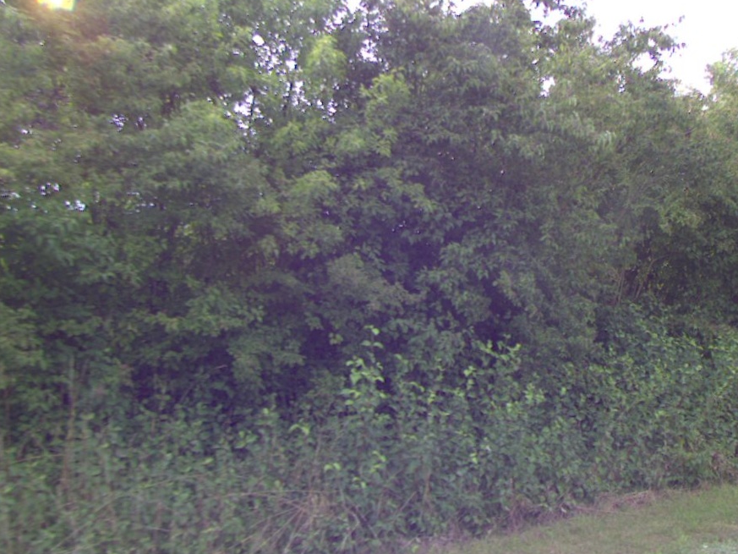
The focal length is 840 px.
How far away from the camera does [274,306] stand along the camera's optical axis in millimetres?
7586

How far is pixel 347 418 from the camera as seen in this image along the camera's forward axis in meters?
6.44

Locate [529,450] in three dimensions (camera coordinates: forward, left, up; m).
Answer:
(6.72, -1.30, -1.35)

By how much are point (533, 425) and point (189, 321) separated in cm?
340

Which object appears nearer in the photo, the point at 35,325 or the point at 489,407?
the point at 35,325

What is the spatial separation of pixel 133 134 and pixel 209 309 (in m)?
1.41

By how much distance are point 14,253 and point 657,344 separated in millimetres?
7473

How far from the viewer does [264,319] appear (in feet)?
24.8

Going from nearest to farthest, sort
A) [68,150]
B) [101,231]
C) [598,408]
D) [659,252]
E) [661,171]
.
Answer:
[68,150]
[101,231]
[598,408]
[661,171]
[659,252]

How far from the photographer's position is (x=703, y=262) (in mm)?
11802

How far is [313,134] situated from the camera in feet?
22.8

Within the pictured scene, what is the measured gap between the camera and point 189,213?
20.3 feet

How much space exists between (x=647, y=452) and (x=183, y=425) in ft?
15.6

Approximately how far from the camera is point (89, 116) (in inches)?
274

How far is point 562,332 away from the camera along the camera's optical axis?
888 cm

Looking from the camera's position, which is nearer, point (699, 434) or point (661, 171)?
point (699, 434)

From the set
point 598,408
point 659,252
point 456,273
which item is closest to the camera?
point 456,273

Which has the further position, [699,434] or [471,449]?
[699,434]

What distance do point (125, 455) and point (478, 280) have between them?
11.5ft

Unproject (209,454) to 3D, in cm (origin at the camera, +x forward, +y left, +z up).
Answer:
(669, 129, -137)

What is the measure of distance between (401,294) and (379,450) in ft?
5.46

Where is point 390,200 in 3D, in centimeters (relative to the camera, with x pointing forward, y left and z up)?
(754, -20, 65)

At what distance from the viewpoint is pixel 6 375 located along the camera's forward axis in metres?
5.37
